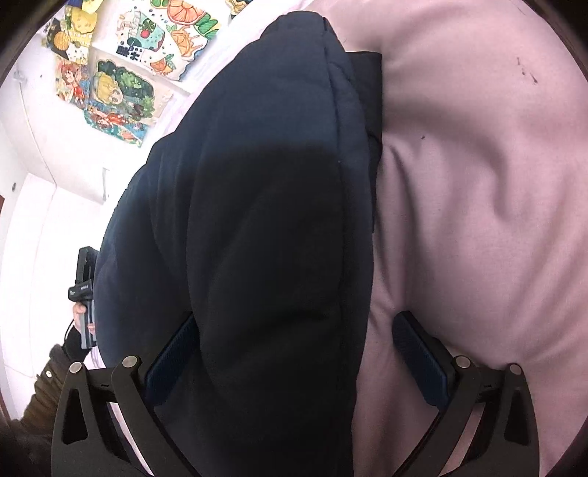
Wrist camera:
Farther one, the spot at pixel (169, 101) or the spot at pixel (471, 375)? spot at pixel (169, 101)
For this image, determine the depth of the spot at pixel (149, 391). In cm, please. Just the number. 5.1
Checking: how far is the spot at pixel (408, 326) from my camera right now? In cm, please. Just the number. 8.2
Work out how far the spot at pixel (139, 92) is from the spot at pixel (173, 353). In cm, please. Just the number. 83.1
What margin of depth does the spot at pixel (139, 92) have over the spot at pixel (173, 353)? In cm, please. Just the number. 39.8
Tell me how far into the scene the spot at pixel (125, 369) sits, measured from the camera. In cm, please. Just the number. 5.2
